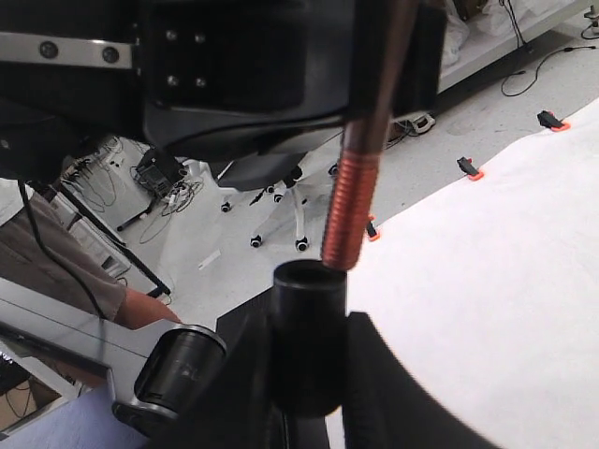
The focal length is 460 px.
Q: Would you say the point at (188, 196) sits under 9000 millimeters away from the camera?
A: Yep.
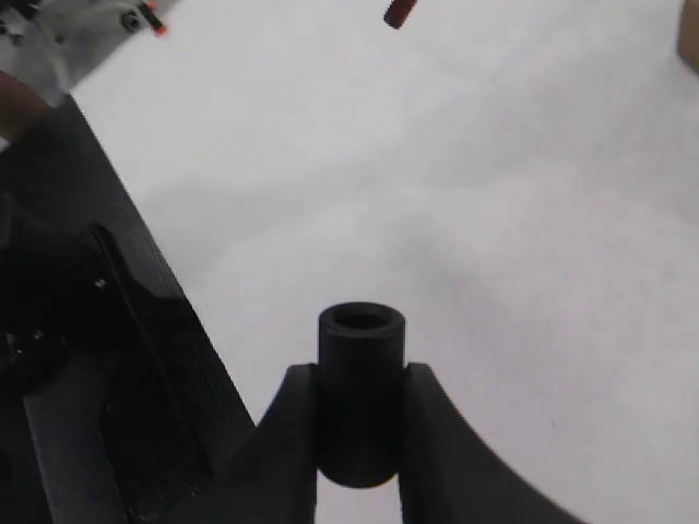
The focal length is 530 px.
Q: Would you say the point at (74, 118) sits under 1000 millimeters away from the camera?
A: Yep.
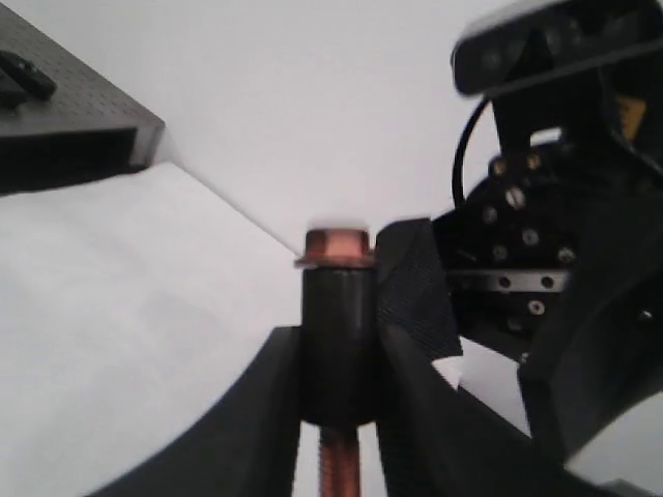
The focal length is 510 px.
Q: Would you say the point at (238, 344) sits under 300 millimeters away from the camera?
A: Nope.
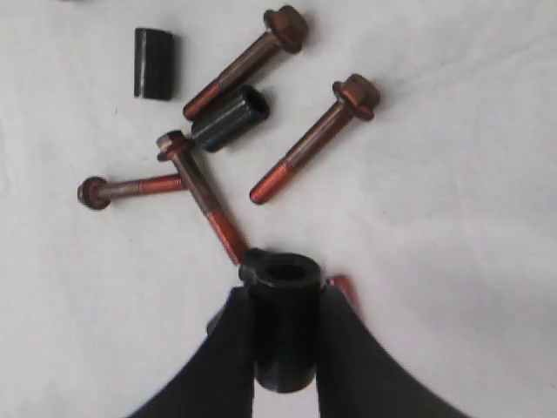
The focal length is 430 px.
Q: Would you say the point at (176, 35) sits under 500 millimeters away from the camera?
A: Yep.
